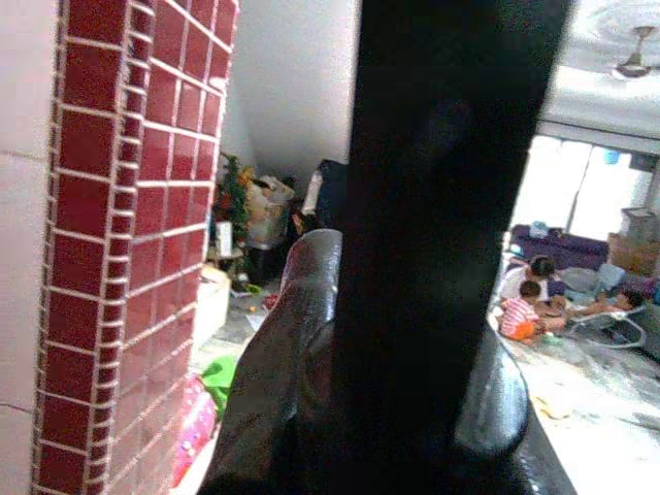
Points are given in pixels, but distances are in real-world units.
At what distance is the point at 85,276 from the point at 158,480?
324 millimetres

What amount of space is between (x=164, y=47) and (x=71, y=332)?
0.266 meters

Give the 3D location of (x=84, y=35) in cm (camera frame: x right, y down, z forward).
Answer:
(-18.4, -15.7, 31.3)

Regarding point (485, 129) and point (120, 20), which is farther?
point (120, 20)

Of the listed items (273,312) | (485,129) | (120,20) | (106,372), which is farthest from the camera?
(106,372)

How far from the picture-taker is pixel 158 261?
0.425 meters

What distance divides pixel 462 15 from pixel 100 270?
39.1 centimetres

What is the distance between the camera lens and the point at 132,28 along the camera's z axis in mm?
314

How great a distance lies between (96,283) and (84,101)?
6.03 inches

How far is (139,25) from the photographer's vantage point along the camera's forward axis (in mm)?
317

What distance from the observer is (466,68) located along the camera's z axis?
0.152ft

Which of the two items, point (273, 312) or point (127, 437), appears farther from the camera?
point (127, 437)

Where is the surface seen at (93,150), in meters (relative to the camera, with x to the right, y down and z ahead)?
(-0.190, -0.077, 0.336)

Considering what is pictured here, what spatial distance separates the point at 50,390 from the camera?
0.400 m

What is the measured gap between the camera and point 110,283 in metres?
0.373

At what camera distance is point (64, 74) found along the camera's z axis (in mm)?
320

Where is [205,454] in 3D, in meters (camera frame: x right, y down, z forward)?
(-0.247, 0.414, 0.828)

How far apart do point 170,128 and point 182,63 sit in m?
0.058

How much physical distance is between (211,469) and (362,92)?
5.6 cm

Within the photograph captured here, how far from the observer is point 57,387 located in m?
0.399

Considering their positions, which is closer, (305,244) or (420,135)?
(420,135)

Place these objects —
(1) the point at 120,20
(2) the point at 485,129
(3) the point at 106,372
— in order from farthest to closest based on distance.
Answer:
(3) the point at 106,372 > (1) the point at 120,20 > (2) the point at 485,129

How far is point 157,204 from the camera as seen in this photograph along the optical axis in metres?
0.397
